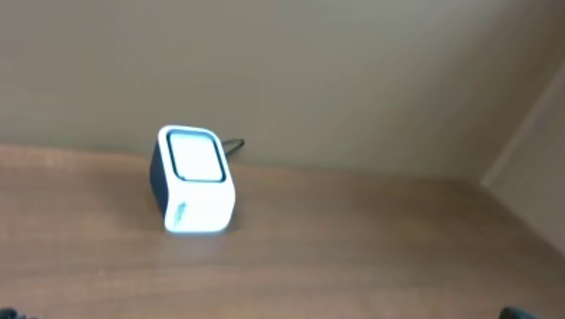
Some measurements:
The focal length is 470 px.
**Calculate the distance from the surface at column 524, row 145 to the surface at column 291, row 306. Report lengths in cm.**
75.1 centimeters or so.

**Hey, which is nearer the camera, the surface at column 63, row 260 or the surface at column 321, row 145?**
Closer: the surface at column 63, row 260

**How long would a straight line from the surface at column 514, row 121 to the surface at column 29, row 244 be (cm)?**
That's roughly 99.4 centimeters.

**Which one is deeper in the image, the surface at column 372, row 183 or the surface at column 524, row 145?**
I'd go with the surface at column 524, row 145.

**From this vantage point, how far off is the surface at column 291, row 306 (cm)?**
53.3 centimeters.

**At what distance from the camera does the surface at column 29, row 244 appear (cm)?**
I'd estimate 46.5 centimeters.

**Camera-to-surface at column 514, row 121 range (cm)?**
Roughly 106.1 centimeters.

